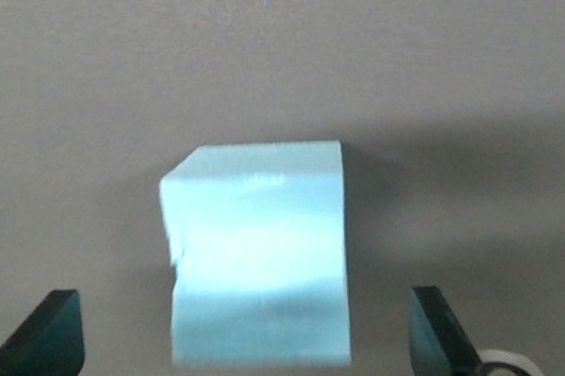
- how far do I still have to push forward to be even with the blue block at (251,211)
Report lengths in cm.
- Approximately 1.0 cm.
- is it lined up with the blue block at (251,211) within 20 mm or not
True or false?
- false
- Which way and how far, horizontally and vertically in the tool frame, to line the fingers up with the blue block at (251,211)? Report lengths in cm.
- Right: 0.1 cm, up: 3.1 cm.
